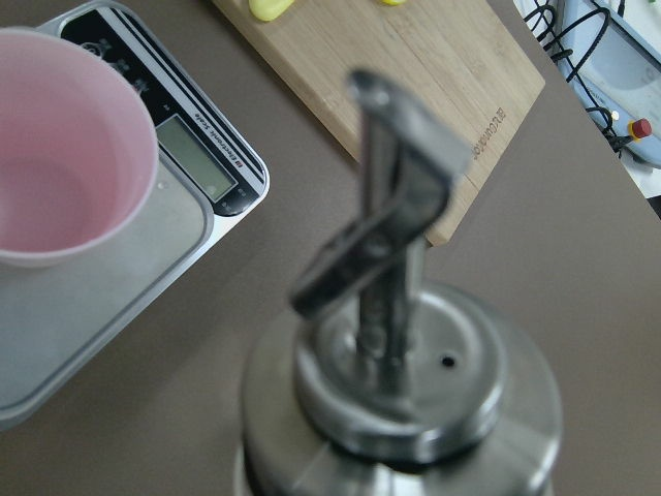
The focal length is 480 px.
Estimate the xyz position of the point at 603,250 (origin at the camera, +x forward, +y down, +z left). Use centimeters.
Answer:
(51.7, 0.4, -29.5)

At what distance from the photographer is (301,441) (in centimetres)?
12.9

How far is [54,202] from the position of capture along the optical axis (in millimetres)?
223

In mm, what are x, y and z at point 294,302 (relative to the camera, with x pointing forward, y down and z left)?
(127, 15, 10)

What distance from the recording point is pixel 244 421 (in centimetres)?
14.1

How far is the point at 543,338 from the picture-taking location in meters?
0.442

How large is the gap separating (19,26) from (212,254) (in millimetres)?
167

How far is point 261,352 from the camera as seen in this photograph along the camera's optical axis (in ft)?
0.507

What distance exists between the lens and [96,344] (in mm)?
227

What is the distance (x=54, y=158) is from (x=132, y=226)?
0.047 metres

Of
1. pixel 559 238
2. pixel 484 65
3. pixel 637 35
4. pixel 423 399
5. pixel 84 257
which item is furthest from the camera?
pixel 637 35

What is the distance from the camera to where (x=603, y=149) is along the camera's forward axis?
553 millimetres

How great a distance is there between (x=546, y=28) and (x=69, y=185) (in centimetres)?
62.4

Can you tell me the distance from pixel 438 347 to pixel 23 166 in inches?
7.97

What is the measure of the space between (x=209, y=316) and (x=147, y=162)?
13.9 cm

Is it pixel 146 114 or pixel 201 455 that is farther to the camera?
pixel 201 455

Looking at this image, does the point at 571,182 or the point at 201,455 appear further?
the point at 571,182

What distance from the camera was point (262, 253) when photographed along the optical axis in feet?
1.042

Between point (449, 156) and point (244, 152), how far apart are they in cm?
21.8

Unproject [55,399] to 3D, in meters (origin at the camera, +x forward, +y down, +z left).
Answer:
(0.245, 0.079, 0.142)

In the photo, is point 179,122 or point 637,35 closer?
point 179,122

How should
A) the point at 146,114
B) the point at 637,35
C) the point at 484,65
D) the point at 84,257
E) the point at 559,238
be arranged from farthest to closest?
the point at 637,35, the point at 559,238, the point at 484,65, the point at 84,257, the point at 146,114

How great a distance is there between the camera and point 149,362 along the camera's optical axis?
0.271 metres
